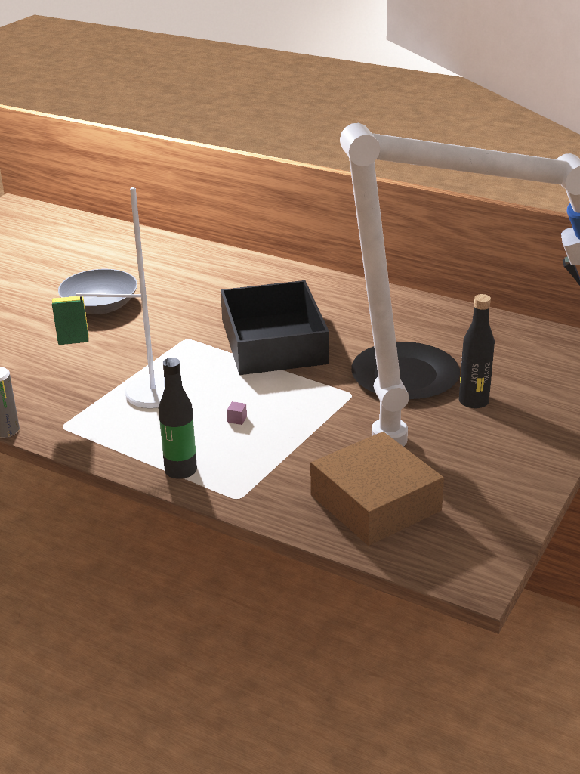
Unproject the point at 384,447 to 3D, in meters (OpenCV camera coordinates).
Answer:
(0.168, 0.106, 1.976)

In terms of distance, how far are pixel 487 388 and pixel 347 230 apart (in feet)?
2.094

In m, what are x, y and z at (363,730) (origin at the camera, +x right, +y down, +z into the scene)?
(0.167, 0.780, 2.536)

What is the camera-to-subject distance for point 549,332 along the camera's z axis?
2.446 metres

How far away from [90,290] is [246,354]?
0.527 m

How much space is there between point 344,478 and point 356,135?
1.873 feet

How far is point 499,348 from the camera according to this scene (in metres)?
2.396

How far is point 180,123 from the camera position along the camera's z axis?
19.464ft

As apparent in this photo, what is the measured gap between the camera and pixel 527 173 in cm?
182.8

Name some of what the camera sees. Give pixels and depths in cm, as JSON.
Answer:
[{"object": "sponge", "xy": [70, 320], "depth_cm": 214.8}, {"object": "bottle", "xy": [477, 357], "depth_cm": 214.1}]

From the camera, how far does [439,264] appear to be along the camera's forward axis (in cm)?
256.1

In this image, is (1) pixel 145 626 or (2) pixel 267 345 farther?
(1) pixel 145 626

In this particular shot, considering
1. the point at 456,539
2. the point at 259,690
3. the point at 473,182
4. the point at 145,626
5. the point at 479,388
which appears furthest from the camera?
the point at 473,182

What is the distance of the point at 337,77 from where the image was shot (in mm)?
6545

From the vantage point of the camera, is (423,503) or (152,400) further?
(152,400)

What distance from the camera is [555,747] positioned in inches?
97.94

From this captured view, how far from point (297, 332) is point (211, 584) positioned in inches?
32.93

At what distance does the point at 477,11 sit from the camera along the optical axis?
6.216 m
